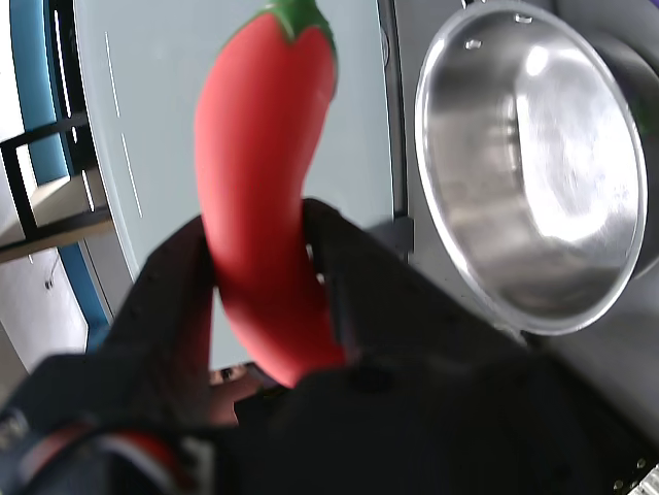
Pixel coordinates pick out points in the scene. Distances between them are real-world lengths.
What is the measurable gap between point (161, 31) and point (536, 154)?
0.393 metres

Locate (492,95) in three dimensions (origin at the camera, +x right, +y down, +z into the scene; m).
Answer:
(0.140, -0.125, 0.319)

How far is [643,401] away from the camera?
25.9cm

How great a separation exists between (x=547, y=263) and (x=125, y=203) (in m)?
0.442

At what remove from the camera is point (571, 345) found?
0.344 m

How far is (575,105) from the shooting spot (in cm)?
27.5

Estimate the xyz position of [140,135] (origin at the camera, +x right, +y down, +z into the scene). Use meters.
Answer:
(-0.198, -0.128, 0.448)

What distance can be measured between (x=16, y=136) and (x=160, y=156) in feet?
12.134

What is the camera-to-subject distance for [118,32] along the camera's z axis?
38.8 cm

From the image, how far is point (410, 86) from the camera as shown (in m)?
0.497

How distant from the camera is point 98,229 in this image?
3560 mm

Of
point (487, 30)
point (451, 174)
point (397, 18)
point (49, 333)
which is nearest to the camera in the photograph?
point (487, 30)

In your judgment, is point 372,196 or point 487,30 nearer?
point 487,30

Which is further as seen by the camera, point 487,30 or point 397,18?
point 397,18

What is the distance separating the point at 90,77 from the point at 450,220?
15.46 inches

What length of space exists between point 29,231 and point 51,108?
1.135 meters

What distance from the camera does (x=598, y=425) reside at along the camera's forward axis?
0.285 m

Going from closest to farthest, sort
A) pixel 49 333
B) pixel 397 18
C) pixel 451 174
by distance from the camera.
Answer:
pixel 451 174
pixel 397 18
pixel 49 333

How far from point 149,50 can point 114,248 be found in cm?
368.4

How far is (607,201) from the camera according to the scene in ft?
0.898

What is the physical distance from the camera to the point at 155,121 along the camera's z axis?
447 millimetres

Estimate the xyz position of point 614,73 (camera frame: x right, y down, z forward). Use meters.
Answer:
(0.140, -0.084, 0.155)

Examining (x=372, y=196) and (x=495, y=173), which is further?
(x=372, y=196)
